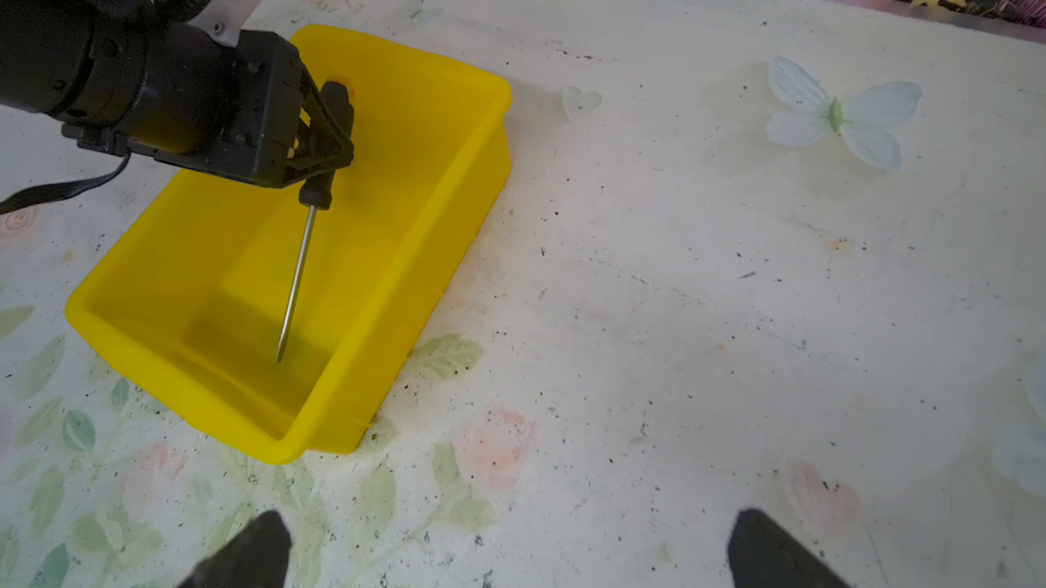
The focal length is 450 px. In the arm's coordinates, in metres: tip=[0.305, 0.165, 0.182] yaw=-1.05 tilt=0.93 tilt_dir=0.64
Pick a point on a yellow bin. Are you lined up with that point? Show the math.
Yellow bin: pixel (179, 306)
Going straight down, the gripper lands at: (552, 518)
Gap right in the picture ≈ -0.251 m
Gap up in the picture ≈ 0.125 m
Picture right, in the arm's axes = (cos(yaw), sin(yaw)) = (cos(-1.05), sin(-1.05)) = (0.498, -0.867)
Picture up, in the arm's axes = (-sin(yaw), cos(yaw)) = (0.867, 0.498)
Move = gap right * picture right + gap up * picture up = -0.251 * (0.498, -0.867) + 0.125 * (0.867, 0.498) = (-0.017, 0.280) m
Goal = tip + move = (0.305, 0.165) + (-0.017, 0.280) = (0.288, 0.445) m
Length of the move = sqrt((-0.017)^2 + 0.280^2) = 0.281 m
Lined up (within 0.02 m)? 0.281 >= 0.02, so no
